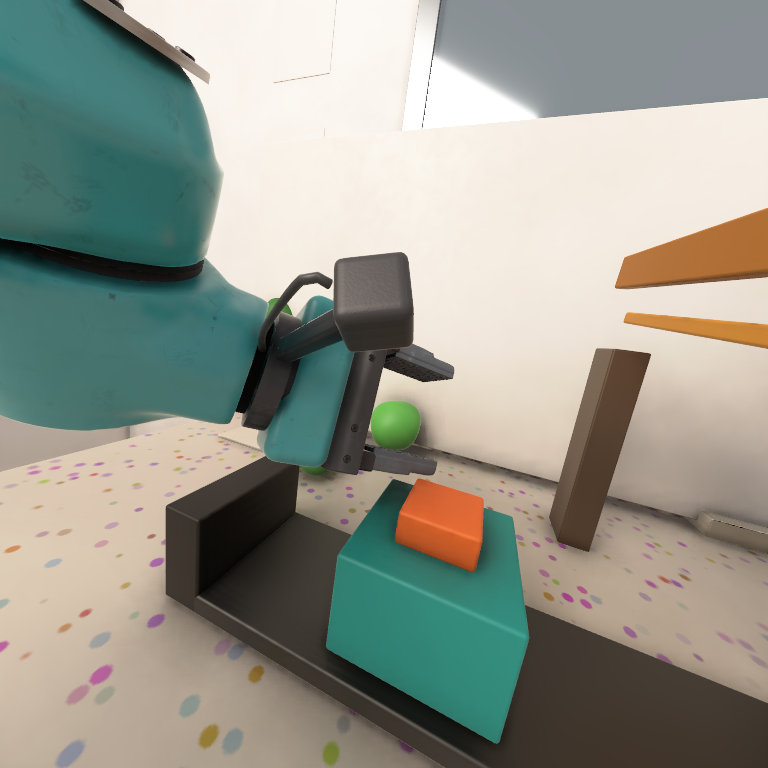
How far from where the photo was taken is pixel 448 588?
13.4cm

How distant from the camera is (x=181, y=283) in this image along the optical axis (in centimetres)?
12.1

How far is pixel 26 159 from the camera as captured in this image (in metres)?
0.07

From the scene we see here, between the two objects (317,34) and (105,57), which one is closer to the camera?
(105,57)

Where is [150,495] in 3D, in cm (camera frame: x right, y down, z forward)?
(-23.6, 11.3, 29.0)

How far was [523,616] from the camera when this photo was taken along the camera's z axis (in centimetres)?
12.5

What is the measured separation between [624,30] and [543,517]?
2.837ft

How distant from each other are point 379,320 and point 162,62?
0.10 meters

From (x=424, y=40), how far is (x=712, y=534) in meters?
1.04

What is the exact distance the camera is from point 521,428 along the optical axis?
0.44 meters

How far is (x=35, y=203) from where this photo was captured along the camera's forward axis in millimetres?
74

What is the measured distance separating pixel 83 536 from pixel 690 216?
0.70 m

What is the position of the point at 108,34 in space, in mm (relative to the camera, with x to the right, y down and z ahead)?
(-72, -91, 75)

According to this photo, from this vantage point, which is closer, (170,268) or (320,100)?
(170,268)

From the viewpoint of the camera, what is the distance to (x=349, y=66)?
709mm

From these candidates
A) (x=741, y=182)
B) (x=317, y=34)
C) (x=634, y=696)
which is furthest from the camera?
(x=317, y=34)

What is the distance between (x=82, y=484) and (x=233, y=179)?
937mm

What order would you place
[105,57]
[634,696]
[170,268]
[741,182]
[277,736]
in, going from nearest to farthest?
1. [105,57]
2. [170,268]
3. [277,736]
4. [634,696]
5. [741,182]

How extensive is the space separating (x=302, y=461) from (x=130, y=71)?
148 mm

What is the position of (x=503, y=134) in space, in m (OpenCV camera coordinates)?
(0.166, -0.346, 0.397)

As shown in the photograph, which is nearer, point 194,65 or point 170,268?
point 194,65

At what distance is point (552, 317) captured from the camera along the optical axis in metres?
0.41

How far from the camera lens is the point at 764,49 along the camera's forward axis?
0.47m
